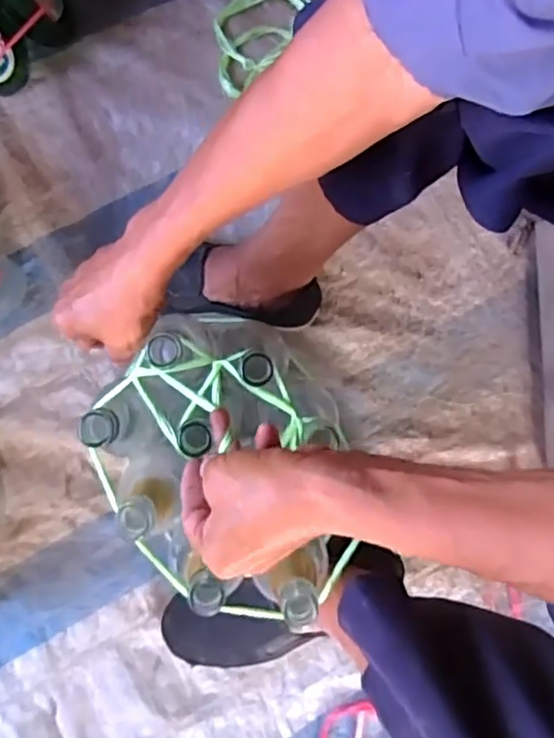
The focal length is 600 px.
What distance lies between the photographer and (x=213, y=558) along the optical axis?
15.54 inches

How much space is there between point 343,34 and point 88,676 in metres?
0.683

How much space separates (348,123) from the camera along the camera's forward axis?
0.989ft

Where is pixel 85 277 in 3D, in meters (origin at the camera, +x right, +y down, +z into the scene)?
(-0.146, -0.078, 0.448)

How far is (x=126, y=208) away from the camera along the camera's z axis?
674mm

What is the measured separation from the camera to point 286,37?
0.688m

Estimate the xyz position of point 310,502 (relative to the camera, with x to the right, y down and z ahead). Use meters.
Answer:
(0.018, 0.064, 0.349)

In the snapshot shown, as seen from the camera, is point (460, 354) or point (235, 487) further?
point (460, 354)

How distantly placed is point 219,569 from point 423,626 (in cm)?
13.7

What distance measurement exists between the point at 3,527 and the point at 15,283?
0.869 feet

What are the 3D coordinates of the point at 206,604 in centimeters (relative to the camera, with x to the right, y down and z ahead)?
(-4.9, 14.8, 45.0)

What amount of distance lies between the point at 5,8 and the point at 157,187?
0.252 meters

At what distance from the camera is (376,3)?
0.812 ft

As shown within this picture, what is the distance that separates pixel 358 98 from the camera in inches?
11.35

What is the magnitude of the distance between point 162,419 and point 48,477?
29.5cm

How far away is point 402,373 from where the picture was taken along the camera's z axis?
0.715m

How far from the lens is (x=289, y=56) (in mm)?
280

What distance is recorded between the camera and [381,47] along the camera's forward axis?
261 millimetres

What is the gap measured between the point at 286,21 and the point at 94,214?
34.2 cm
